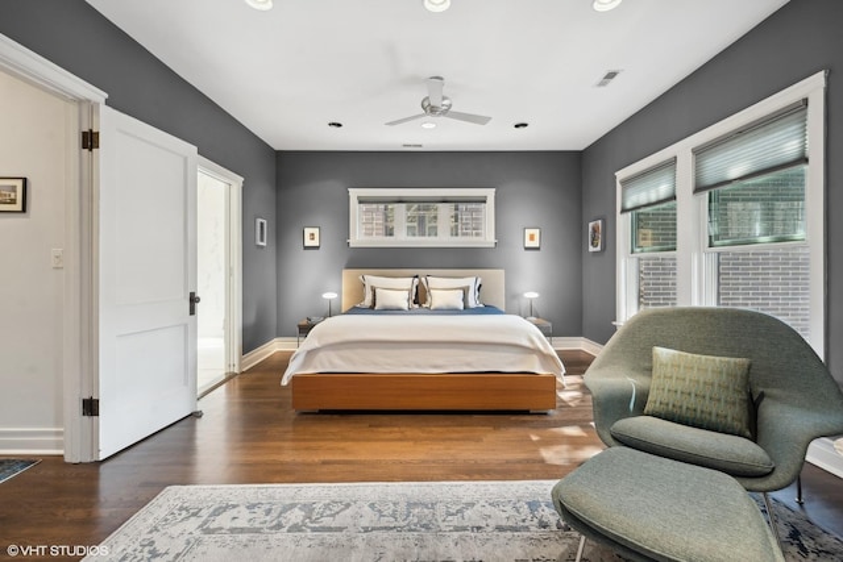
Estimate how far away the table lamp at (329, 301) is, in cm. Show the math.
Opposite edges: (324, 292), (331, 316)
True size ≈ 32.1 cm
Apparent size = √((331 - 324)² + (316 - 292)²) = 25 px
Focal length ≈ 400 px
Distance from the camera = focal length · true size / apparent size = 400 · 32.1 / 25 = 513.6 cm
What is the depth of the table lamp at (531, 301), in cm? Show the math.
Opposite edges: (529, 291), (535, 317)
True size ≈ 35.4 cm
Apparent size = √((535 - 529)² + (317 - 291)²) = 27 px
Distance from the camera = focal length · true size / apparent size = 400 · 35.4 / 27 = 524.4 cm
